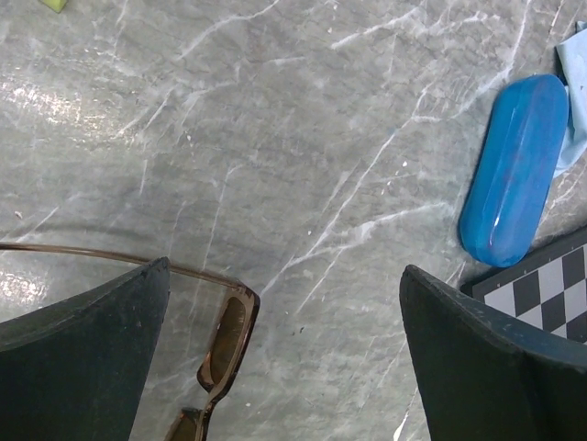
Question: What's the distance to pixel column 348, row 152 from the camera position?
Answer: Roughly 28.2 centimetres

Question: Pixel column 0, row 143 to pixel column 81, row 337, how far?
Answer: Roughly 15.8 centimetres

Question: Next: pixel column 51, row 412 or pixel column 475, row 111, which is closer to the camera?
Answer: Pixel column 51, row 412

